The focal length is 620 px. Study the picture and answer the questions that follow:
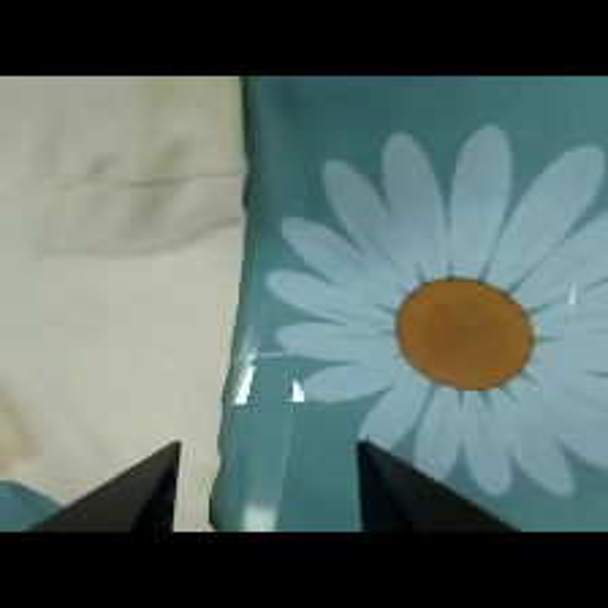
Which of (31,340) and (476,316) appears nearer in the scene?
(476,316)

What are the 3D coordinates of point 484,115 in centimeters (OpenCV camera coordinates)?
(5.6, -5.6, 15.8)

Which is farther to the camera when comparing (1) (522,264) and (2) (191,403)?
(2) (191,403)

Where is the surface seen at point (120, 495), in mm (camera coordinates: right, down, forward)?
(-34, 38, 149)

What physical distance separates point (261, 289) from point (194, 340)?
0.044m

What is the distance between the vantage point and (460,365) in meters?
0.204

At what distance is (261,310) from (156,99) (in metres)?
0.079

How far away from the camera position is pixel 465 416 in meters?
0.215

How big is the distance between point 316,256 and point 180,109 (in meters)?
0.062

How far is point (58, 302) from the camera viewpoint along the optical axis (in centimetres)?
26.9

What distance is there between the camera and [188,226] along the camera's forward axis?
0.707 feet

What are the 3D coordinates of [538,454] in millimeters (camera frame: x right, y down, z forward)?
(94, 40, 213)

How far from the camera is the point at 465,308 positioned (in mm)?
191

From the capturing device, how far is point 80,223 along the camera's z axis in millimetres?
236

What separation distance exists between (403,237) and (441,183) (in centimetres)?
2.0

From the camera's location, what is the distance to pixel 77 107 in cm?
20.6

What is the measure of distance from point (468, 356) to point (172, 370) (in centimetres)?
12.2

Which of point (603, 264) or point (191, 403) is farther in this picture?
point (191, 403)

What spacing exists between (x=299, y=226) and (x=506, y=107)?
2.69 inches

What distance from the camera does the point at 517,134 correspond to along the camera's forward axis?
15.7cm

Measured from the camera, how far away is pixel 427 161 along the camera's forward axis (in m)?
0.170
